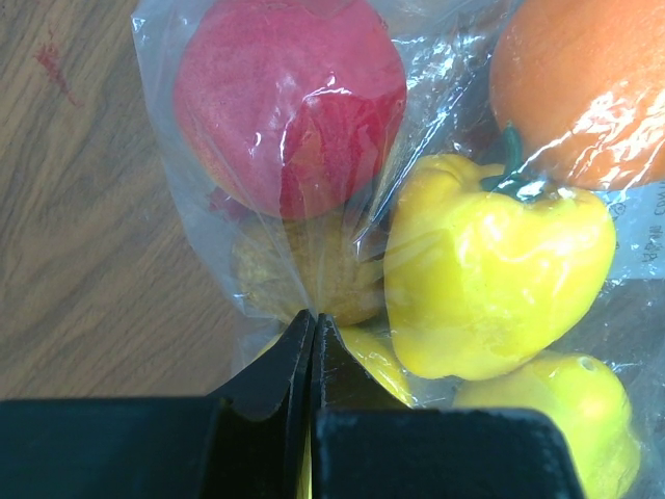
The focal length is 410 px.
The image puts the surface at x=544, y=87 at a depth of 0.120 m.
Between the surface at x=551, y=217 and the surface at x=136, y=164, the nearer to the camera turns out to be the surface at x=551, y=217.
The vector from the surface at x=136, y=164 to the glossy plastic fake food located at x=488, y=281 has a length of 0.160 m.
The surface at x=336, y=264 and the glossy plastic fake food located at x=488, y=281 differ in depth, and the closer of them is the glossy plastic fake food located at x=488, y=281.
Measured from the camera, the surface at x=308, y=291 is 0.150 m away.
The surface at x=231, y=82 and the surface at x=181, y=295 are 0.124 m apart.
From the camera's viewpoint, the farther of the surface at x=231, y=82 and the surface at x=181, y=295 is the surface at x=181, y=295.
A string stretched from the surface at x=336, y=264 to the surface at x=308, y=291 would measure 0.014 m.
